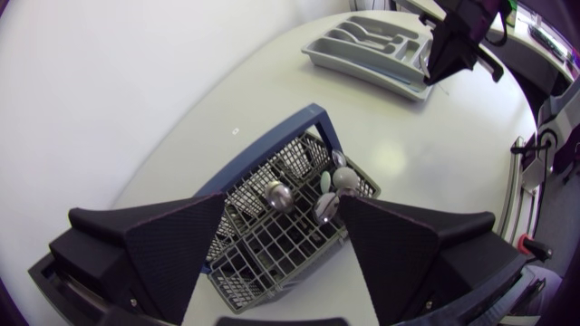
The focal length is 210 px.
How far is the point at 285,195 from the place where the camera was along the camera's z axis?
0.713 feet

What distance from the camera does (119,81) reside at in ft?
1.49

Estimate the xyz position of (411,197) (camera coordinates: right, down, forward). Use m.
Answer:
(0.215, 0.083, 0.283)

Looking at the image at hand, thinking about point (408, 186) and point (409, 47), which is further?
point (409, 47)

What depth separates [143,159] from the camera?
0.62 meters

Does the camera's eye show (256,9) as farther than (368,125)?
Yes

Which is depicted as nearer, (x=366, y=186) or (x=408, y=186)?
(x=366, y=186)

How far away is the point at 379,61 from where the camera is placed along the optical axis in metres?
0.45

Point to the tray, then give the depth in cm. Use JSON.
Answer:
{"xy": [368, 55], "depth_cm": 46.3}

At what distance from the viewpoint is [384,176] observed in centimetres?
32.3

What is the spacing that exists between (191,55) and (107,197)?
604mm

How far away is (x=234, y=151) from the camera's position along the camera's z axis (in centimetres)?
47.8

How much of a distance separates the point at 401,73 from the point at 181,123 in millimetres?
679

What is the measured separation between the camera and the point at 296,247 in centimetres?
19.8

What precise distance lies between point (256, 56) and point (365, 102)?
47.7 centimetres

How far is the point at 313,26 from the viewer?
0.73m

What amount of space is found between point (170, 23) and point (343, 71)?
1.786ft

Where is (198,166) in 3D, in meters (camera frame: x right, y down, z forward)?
(-0.214, 0.047, 0.495)
